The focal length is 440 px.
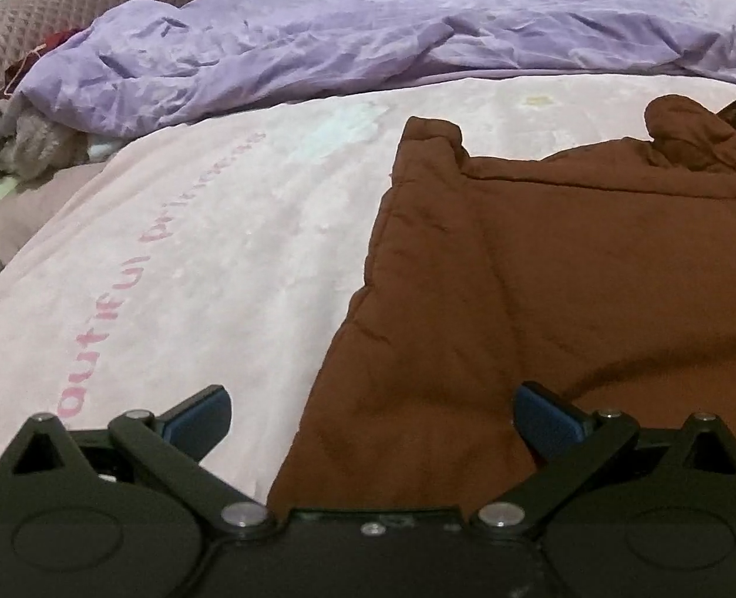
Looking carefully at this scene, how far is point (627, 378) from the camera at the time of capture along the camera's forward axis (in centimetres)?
13.2

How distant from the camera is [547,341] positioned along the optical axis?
144mm

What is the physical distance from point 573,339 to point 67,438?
0.153 m

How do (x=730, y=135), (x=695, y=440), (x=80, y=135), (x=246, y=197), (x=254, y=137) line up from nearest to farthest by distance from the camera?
(x=695, y=440) → (x=730, y=135) → (x=246, y=197) → (x=254, y=137) → (x=80, y=135)

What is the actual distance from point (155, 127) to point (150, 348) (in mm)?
497

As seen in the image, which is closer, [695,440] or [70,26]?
[695,440]

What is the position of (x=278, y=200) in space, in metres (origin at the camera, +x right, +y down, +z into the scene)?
(-0.073, -0.080, 0.344)

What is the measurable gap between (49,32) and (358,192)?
123.2 cm

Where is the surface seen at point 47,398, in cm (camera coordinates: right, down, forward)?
(-21.1, 6.8, 22.6)

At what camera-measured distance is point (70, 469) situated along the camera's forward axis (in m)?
0.063

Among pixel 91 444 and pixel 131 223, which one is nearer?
pixel 91 444

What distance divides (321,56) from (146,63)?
1.272 ft

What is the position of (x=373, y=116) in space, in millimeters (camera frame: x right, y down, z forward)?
(6, -192, 435)

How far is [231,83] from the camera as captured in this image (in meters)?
0.540

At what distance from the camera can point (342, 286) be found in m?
0.250

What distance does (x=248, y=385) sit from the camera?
0.687 feet

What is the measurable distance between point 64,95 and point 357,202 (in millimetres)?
651

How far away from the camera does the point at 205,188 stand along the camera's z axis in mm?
392

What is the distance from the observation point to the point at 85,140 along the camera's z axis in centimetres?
63.2

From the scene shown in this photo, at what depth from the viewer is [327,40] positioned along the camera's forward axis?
54.4 cm

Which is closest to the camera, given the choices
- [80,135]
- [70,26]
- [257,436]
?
[257,436]

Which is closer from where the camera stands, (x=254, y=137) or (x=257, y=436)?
(x=257, y=436)

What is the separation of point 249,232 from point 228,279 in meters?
0.053
